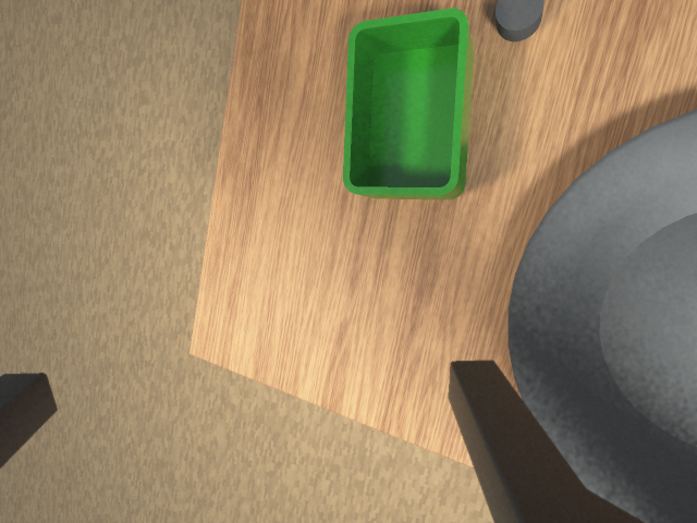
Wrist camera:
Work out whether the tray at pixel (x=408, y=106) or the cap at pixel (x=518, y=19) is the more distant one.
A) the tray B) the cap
A)
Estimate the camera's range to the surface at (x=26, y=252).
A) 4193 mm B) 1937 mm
B)
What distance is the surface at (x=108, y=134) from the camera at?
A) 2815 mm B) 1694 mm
B)
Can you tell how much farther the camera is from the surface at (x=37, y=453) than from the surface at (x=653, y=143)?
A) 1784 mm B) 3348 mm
A)
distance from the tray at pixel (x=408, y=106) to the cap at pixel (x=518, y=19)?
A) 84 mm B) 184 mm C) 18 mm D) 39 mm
A)
